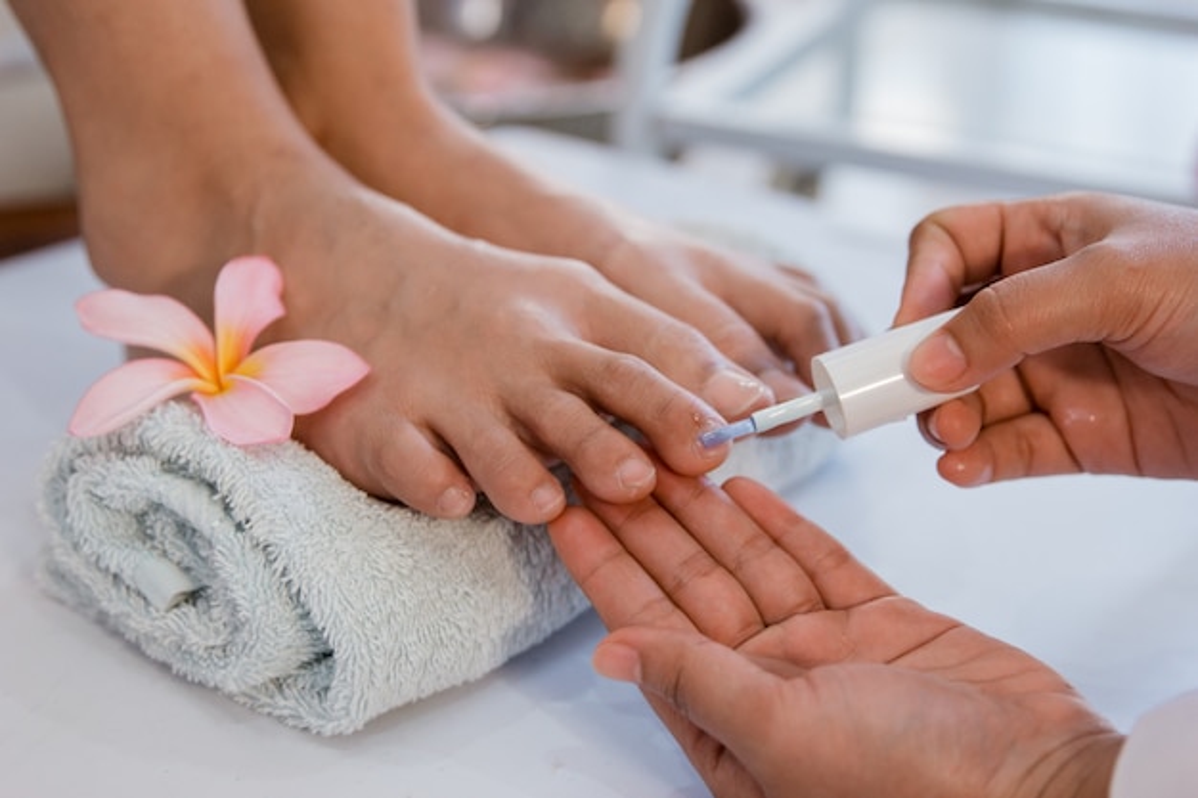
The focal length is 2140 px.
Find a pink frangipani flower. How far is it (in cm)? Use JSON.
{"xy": [211, 360], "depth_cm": 55.1}
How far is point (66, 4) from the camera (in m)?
0.593
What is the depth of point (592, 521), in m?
0.522
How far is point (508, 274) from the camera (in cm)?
56.4
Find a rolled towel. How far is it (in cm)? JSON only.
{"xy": [305, 569], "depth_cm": 49.2}
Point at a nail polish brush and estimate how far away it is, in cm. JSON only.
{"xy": [852, 387], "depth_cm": 51.0}
